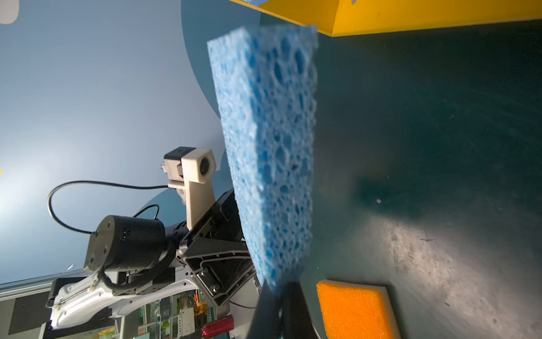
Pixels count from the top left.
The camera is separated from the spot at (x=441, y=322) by 19 centimeters.
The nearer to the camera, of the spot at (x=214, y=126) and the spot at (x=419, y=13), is the spot at (x=419, y=13).
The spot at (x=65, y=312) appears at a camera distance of 36 centimeters.
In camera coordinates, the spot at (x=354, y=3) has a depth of 26 centimeters.
